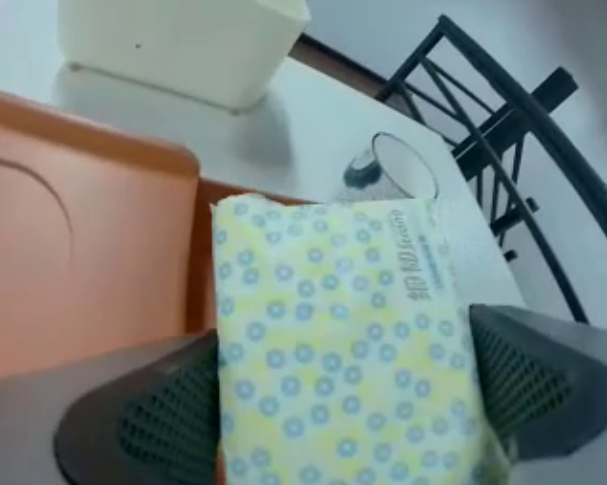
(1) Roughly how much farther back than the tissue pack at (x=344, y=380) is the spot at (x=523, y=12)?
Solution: 1.506 m.
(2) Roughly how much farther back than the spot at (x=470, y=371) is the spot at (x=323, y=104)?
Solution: 0.300 m.
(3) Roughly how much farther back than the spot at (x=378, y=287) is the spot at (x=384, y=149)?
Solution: 0.165 m.
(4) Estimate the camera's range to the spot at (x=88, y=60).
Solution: 0.190 m.
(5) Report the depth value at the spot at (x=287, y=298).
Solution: 0.077 m.
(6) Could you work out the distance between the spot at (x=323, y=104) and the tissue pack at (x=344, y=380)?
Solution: 0.382 m.
